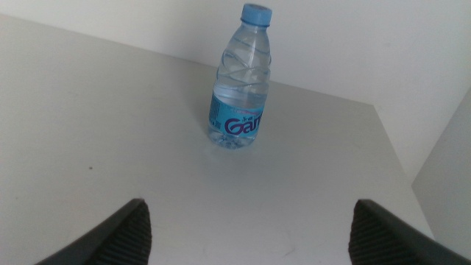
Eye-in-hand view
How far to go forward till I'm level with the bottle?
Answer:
Along the gripper's pointing direction, the bottle lies ahead of the fingertips by 27.1 centimeters.
